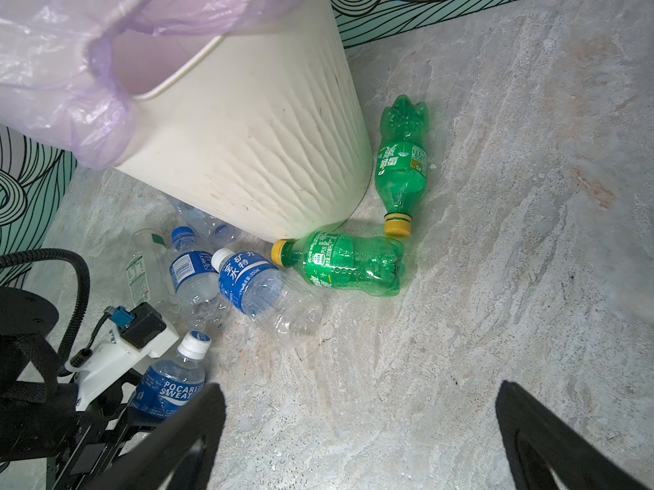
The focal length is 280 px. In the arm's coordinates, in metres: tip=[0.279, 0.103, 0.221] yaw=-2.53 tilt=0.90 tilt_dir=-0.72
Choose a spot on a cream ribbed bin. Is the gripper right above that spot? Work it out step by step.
Cream ribbed bin: at (253, 140)
Where the gripper would land: (417, 375)
Error right in the picture ≈ -0.088 m
Error up in the picture ≈ 0.155 m
Picture right, in the arm's axes = (cos(yaw), sin(yaw)) = (cos(-2.53), sin(-2.53)) = (-0.819, -0.574)
Picture up, in the arm's axes = (-sin(yaw), cos(yaw)) = (0.574, -0.819)
Move = error right × picture right + error up × picture up = -0.088 × (-0.819, -0.574) + 0.155 × (0.574, -0.819) = (0.161, -0.076) m
Goal = tip + move = (0.279, 0.103) + (0.161, -0.076) = (0.440, 0.027) m
Distance to move = √(0.161² + (-0.076)²) = 0.178 m
Lined up (within 0.02 m)? 0.178 ≥ 0.02, so no
